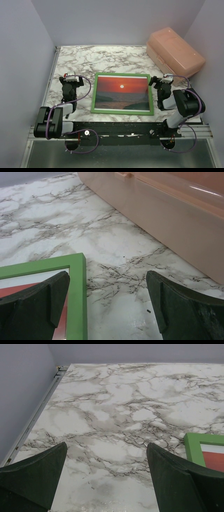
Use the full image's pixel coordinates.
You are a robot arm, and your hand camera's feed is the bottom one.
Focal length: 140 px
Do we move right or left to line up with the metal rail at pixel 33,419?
left
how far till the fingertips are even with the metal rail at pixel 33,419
roughly 0.175m
